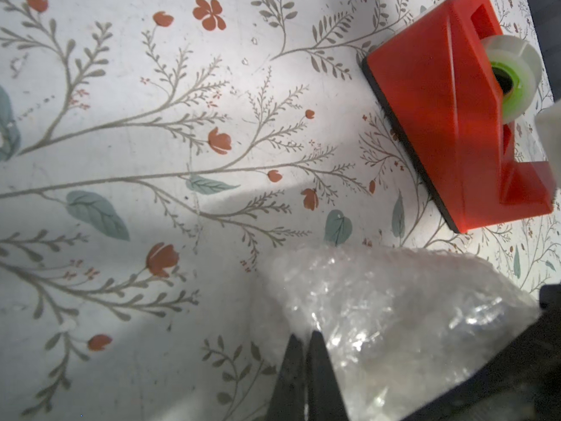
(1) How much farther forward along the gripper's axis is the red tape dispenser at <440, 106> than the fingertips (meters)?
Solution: 0.122
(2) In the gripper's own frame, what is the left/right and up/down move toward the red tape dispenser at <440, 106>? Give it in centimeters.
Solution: 8.7 to the right / 4.7 up
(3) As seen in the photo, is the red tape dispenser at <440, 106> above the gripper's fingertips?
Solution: yes
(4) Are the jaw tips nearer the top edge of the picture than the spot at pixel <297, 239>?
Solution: no
